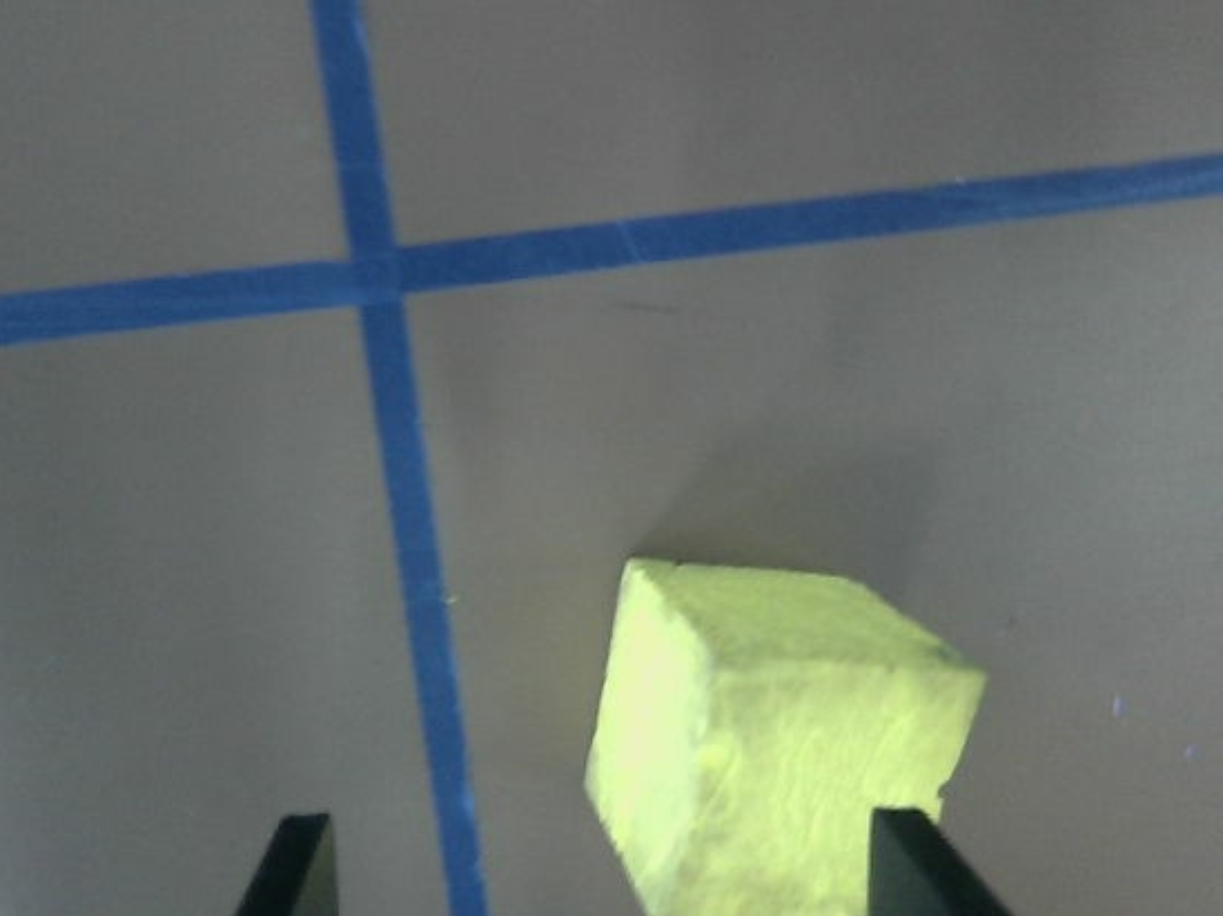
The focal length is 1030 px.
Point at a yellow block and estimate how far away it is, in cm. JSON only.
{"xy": [774, 705], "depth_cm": 19.7}
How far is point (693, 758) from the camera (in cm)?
19.9
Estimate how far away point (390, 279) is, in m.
0.221
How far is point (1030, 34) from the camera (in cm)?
23.1
